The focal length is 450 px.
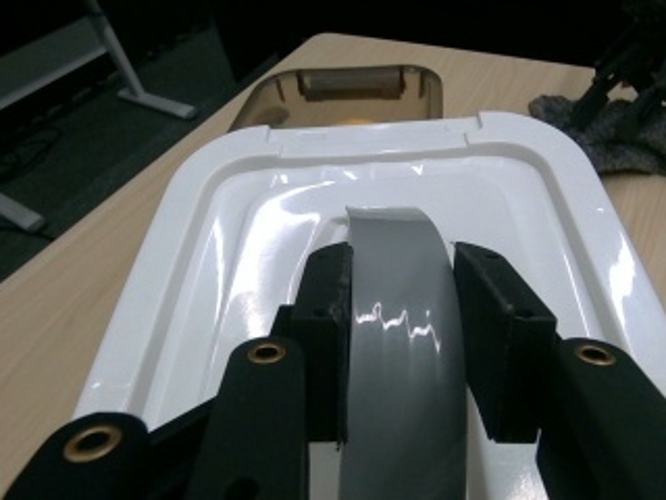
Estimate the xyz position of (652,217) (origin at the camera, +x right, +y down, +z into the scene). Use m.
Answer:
(0.295, -0.030, 0.396)

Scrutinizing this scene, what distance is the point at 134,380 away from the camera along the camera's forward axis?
117mm

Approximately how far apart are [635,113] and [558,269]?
324 millimetres

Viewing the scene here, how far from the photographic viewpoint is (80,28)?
194.1 centimetres

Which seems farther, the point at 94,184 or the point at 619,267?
the point at 94,184

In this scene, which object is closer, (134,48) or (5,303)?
(5,303)

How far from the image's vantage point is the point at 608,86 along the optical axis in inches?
16.57

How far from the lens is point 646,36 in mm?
397

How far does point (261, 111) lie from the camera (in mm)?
404

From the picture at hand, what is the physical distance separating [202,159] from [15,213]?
1.843 meters

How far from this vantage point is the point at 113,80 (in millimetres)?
2400

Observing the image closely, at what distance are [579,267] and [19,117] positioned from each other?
2640 millimetres

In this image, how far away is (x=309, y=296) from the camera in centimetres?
8.0

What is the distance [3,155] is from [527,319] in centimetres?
249.9

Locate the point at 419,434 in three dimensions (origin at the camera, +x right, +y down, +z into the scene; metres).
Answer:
(0.015, 0.031, 0.074)

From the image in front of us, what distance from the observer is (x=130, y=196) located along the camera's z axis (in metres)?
0.546

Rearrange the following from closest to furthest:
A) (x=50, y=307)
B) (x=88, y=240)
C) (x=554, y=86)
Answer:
(x=50, y=307) < (x=88, y=240) < (x=554, y=86)

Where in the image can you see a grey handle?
(394, 313)
